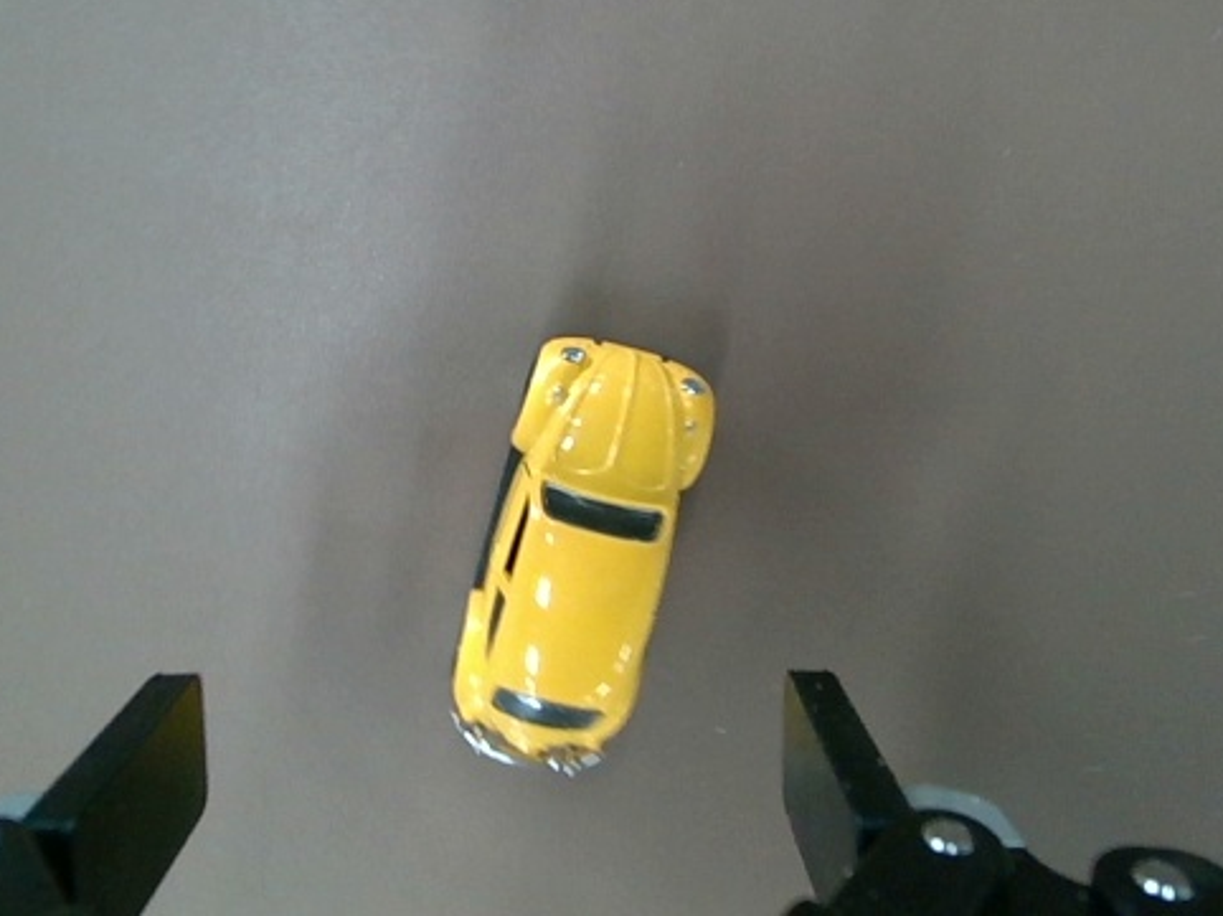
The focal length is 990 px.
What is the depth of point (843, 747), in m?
0.12
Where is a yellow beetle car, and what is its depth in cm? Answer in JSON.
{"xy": [615, 422], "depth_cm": 22.7}
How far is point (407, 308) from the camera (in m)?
0.25
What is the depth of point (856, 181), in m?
0.25
